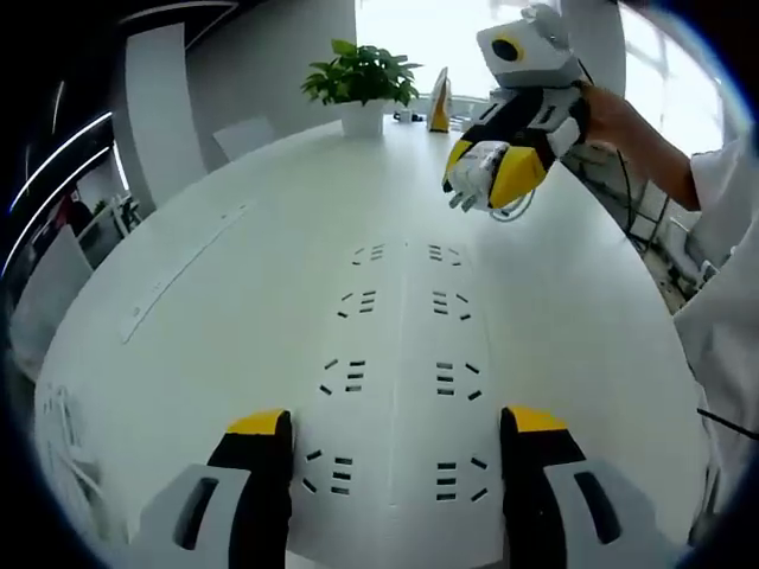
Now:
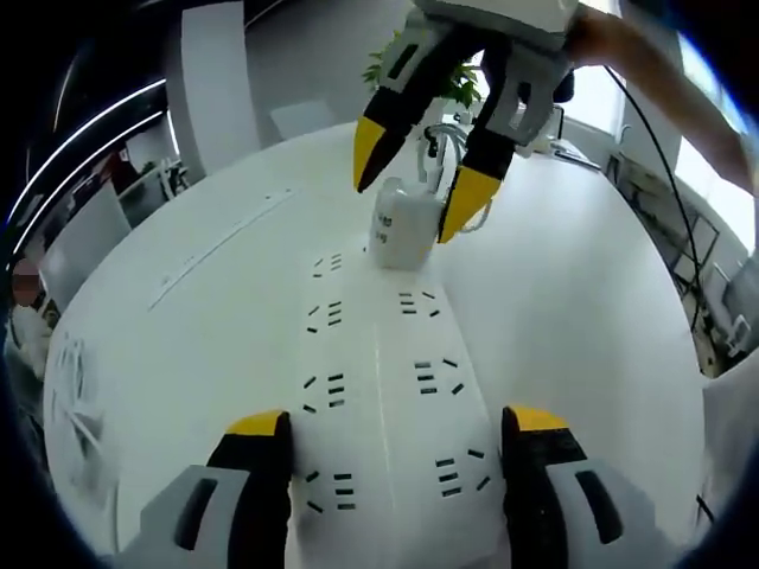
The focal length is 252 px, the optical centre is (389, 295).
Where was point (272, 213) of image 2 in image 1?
[231, 231]
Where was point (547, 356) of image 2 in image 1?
[516, 315]
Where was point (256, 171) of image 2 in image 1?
[208, 193]
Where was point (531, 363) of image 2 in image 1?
[503, 324]
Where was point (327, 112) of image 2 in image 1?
[269, 127]
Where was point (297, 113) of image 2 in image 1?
[240, 132]
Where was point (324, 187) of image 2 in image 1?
[277, 199]
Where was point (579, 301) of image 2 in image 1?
[537, 264]
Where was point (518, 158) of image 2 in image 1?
hidden
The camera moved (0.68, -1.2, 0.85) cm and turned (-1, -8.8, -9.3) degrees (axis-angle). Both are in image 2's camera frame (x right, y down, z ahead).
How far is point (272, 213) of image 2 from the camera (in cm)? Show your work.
Match in image 1: (231, 231)
Lens distortion: too large to triangulate
Estimated depth ≈ 30.0 cm
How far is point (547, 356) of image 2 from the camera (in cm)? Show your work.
Match in image 1: (516, 315)
Lens distortion: too large to triangulate
Estimated depth ≈ 14.0 cm
